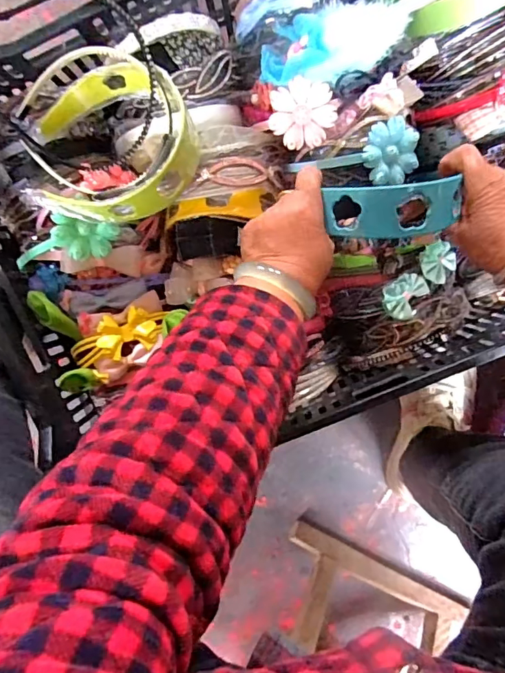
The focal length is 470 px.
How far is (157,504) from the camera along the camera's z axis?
0.228m

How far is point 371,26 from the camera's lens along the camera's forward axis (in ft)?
1.309

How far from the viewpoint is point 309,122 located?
0.420m

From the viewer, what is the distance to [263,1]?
0.414 metres

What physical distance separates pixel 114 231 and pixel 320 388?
24.9 cm

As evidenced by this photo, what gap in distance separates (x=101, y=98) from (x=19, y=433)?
11.89 inches

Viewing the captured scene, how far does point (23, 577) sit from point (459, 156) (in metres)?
0.410

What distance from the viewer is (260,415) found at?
0.297 metres

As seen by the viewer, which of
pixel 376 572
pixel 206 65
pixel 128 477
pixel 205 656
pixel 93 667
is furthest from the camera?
pixel 376 572

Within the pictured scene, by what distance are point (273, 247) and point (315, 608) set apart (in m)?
0.472

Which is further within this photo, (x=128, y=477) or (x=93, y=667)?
(x=128, y=477)

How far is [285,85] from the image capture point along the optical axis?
1.346ft

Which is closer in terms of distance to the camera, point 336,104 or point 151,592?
point 151,592

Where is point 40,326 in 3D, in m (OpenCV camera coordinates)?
(-0.213, -0.010, 0.476)

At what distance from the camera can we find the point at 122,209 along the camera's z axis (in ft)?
1.292

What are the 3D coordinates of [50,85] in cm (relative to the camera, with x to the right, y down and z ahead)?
(-19.0, -23.6, 44.5)

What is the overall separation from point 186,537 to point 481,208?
323 mm

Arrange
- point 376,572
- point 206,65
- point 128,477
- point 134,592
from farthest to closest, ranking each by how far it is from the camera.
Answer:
point 376,572 > point 206,65 > point 128,477 > point 134,592

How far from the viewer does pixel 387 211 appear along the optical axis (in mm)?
373

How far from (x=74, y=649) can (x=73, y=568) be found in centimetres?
3.3

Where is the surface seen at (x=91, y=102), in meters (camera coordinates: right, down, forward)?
(-0.145, -0.211, 0.427)

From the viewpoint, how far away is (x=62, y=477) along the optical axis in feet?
0.775

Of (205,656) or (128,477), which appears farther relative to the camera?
(205,656)
